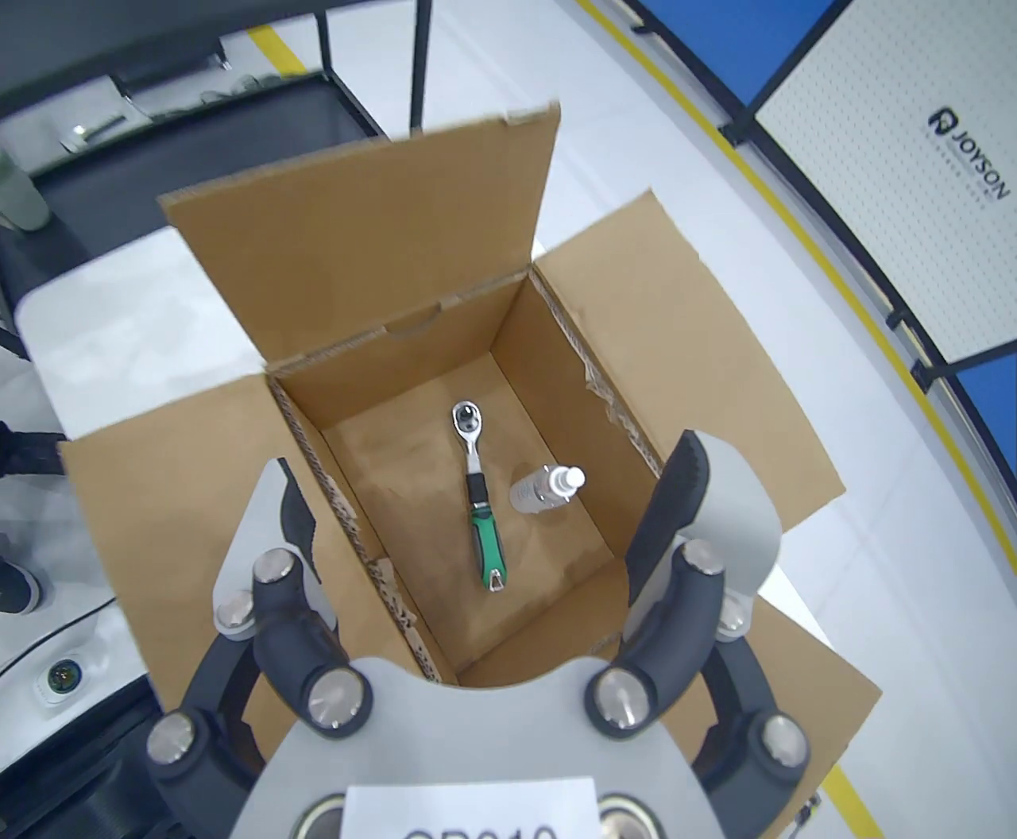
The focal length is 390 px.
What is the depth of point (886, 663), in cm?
129.3
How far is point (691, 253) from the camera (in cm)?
32.7
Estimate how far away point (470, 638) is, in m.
0.388
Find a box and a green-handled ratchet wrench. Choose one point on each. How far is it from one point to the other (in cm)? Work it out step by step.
Box: at (381, 238), depth ≈ 23.4 cm
Green-handled ratchet wrench: at (481, 508), depth ≈ 40.5 cm
Difference across the image ≈ 21.3 cm
Depth difference = 40.5 − 23.4 = 17.1 cm
Distance = √(difference across the image² + depth difference²) = √(21.3² + 17.1²) = 27.3 cm
